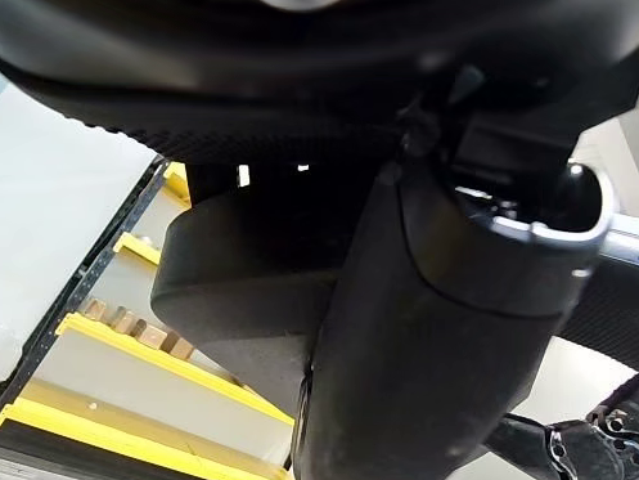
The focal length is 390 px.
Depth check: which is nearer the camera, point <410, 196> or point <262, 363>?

point <410, 196>

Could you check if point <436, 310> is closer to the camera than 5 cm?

no

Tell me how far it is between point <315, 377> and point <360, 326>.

around 2.0 cm

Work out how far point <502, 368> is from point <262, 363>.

around 5.6 cm

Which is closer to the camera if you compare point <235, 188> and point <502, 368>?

point <502, 368>

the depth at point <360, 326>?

around 7.0 cm

